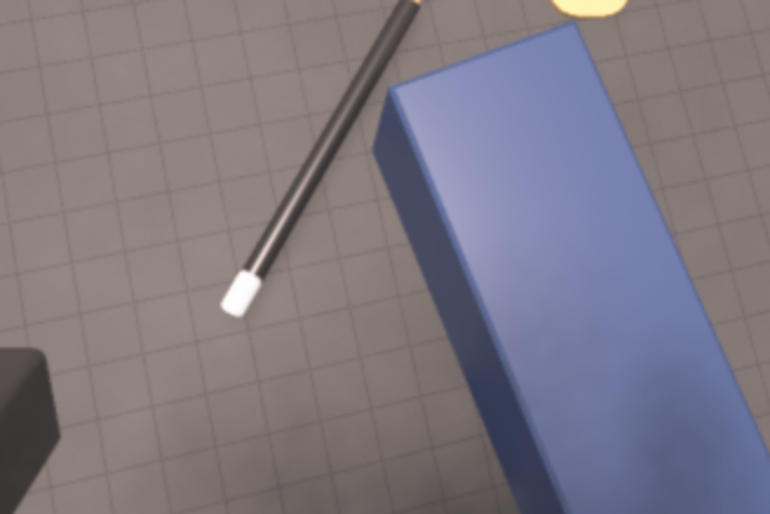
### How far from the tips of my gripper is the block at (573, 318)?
3.6 in

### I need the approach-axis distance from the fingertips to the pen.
5.9 in

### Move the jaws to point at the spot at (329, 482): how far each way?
1.1 in to the left; 4.1 in down

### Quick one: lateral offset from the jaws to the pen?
1.2 in to the left

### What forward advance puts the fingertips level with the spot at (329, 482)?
4.1 in

